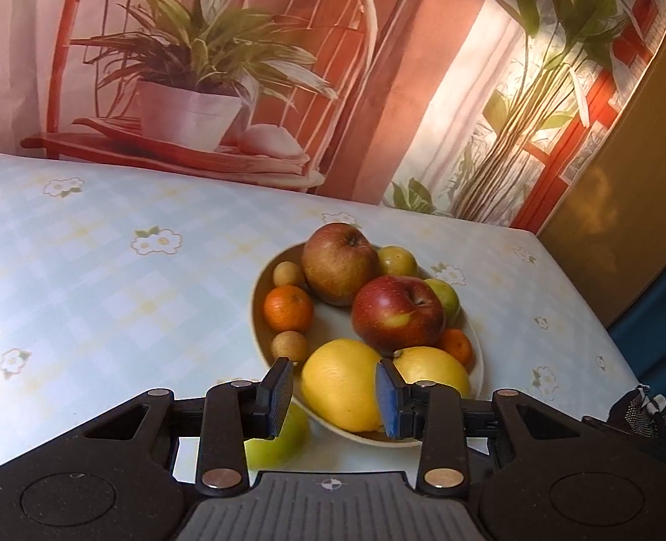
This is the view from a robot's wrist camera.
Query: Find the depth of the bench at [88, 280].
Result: 9.8 in
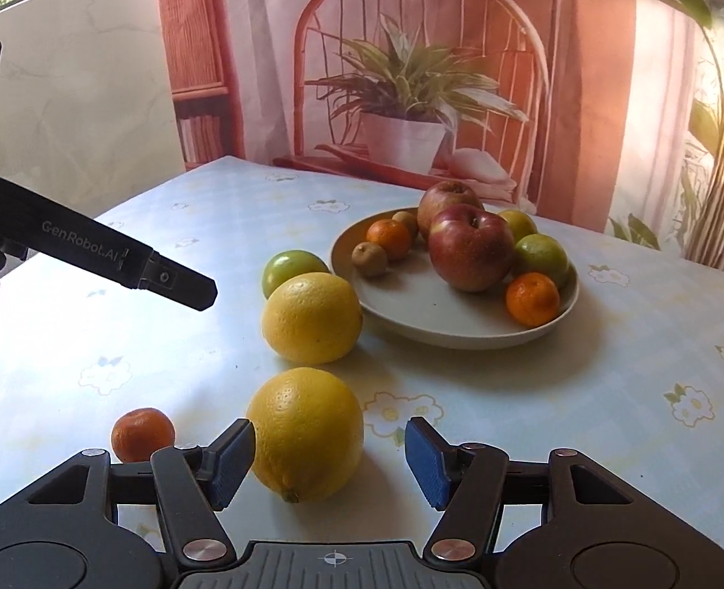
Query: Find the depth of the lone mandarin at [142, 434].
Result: 7.1 in
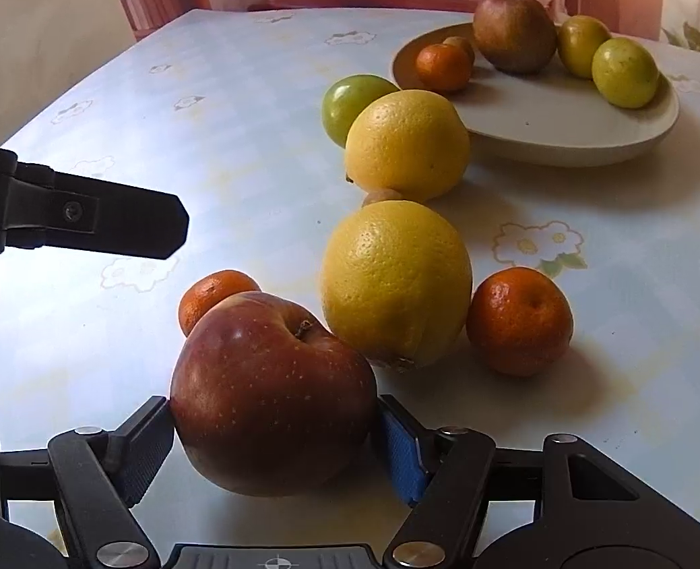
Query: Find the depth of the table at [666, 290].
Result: 7.8 in
